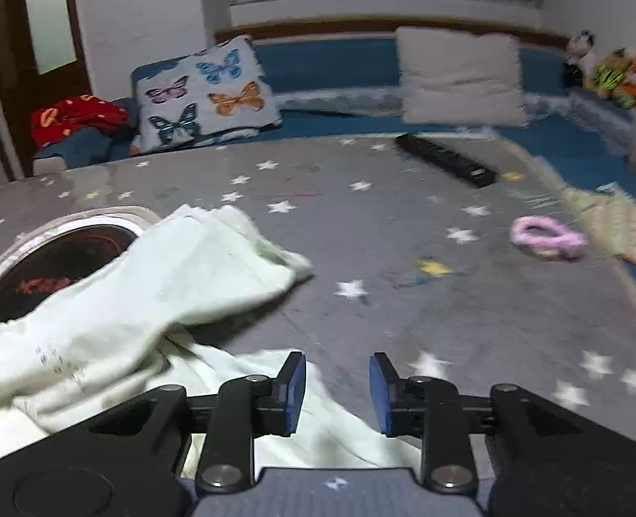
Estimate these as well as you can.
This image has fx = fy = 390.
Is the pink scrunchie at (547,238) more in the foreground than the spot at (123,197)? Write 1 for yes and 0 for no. 1
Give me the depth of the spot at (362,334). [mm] Depth: 277 mm.
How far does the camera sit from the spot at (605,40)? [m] Maybe 1.351 m.
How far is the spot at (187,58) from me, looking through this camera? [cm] 162.7 cm from the camera.
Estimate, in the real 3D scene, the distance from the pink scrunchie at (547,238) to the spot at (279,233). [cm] Approximately 26.2 cm.
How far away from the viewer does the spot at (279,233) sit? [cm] About 39.2 cm from the camera.
